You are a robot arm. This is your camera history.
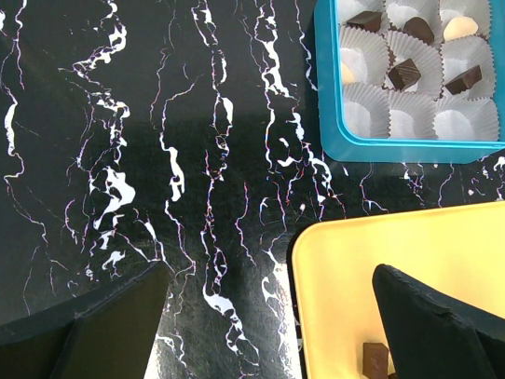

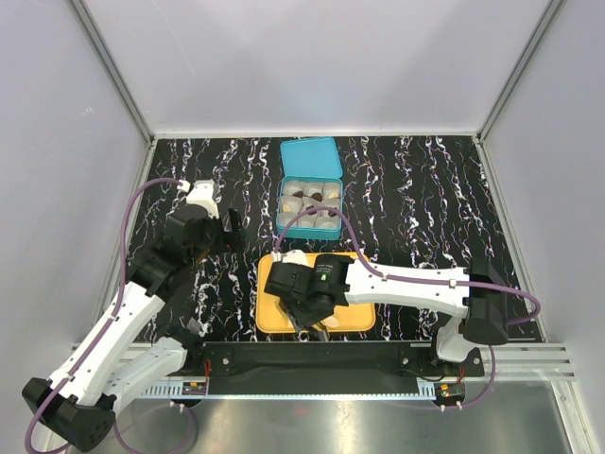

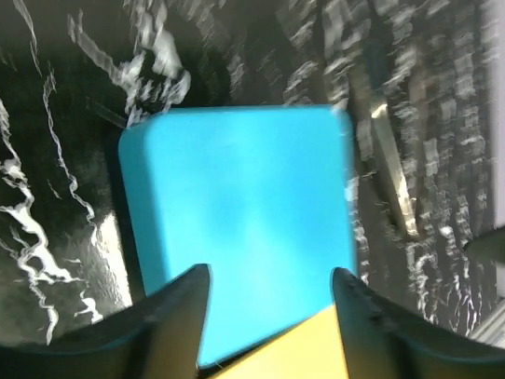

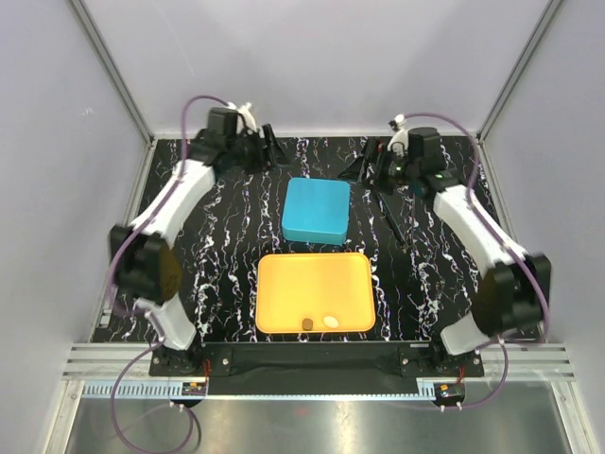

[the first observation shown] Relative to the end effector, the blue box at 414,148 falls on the right.
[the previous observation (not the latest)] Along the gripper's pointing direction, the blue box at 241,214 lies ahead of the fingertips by 10.0 cm.
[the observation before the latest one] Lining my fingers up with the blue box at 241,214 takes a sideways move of 2.4 cm left.
